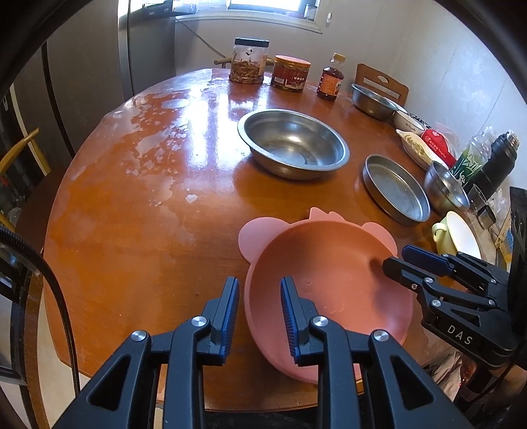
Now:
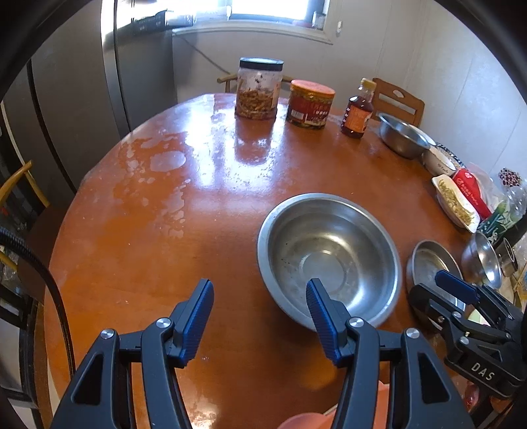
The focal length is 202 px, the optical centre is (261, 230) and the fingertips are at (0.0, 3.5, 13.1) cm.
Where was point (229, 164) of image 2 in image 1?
[222, 117]
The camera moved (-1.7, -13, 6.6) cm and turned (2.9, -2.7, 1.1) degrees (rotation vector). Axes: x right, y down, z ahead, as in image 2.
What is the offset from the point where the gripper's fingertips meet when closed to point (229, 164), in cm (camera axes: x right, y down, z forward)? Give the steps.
In image 1: (222, 117)
Lens distortion: too large to triangulate
Depth ≈ 29.4 cm
Right of the camera ≈ -4.9 cm
Down from the camera ≈ -10.0 cm
Offset = (right, down, depth) - fingertips = (-4.9, -10.0, 29.4) - (0.0, 3.5, 13.1) = (-4.9, -13.5, 16.3) cm
Would closing now pinch that exact spot? no
